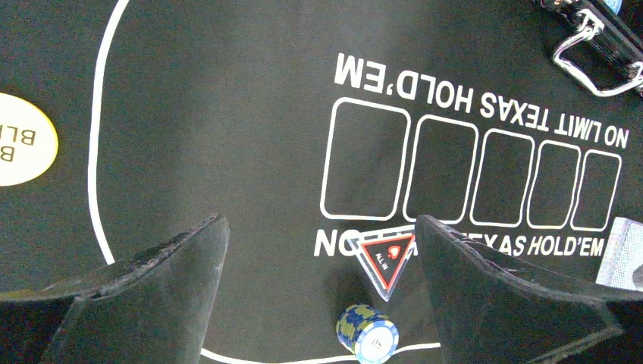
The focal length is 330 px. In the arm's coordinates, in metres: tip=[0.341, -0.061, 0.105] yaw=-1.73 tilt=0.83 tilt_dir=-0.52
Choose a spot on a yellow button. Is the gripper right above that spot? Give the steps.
Yellow button: pixel (27, 132)
Spot straight below the gripper: (272, 192)
Offset right in the image ≈ -0.139 m
Offset up in the image ≈ 0.041 m
Image right, in the arm's axes = (cos(yaw), sin(yaw)) = (cos(-1.73), sin(-1.73)) = (-0.159, -0.987)
Image up, in the arm's axes = (-sin(yaw), cos(yaw)) = (0.987, -0.159)
Move = offset right × image right + offset up × image up = -0.139 × (-0.159, -0.987) + 0.041 × (0.987, -0.159) = (0.063, 0.131) m
Goal = tip + move = (0.341, -0.061) + (0.063, 0.131) = (0.404, 0.070) m
Distance to move = √(0.063² + 0.131²) = 0.145 m
Lined up (within 0.02 m)? 0.145 ≥ 0.02, so no
